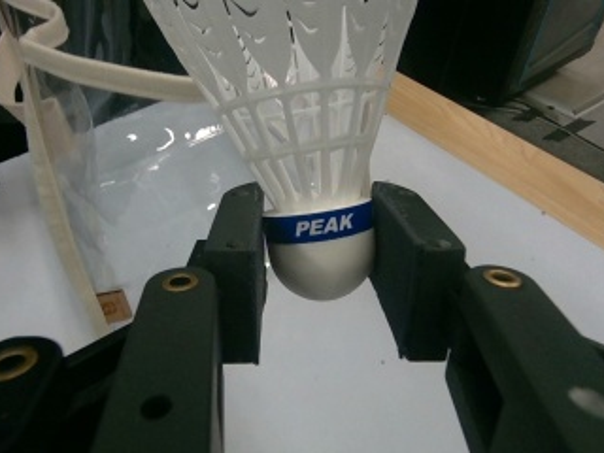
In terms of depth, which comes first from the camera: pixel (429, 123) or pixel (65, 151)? pixel (65, 151)
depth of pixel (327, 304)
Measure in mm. 319mm
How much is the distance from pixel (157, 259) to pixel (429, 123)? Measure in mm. 349mm
